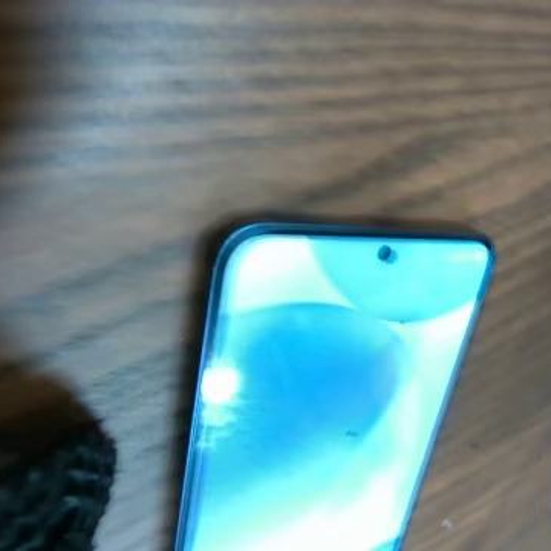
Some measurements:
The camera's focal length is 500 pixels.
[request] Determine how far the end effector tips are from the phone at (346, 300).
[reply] 3.1cm
